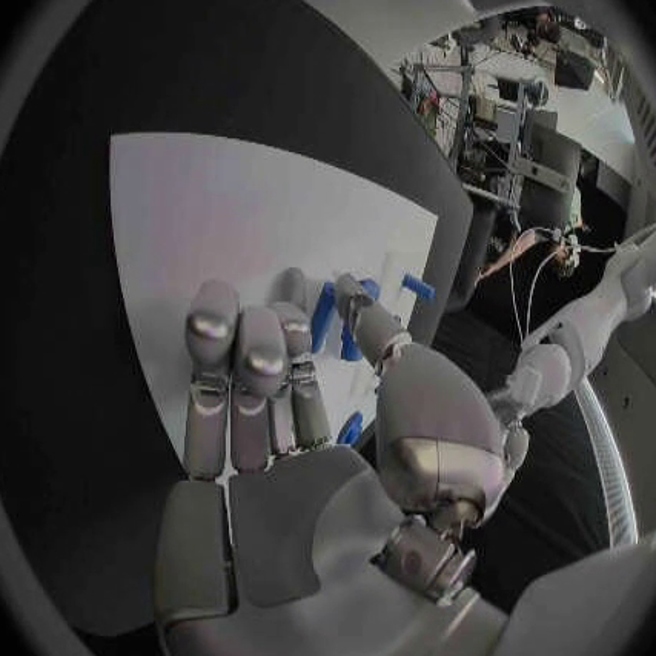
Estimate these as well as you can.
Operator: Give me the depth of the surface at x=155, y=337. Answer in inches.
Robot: 3 in.
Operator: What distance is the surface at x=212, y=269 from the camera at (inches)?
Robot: 4 in.
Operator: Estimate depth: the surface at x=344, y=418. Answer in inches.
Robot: 12 in.
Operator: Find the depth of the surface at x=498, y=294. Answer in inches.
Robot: 93 in.
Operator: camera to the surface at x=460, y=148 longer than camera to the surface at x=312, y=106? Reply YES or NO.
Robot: YES.
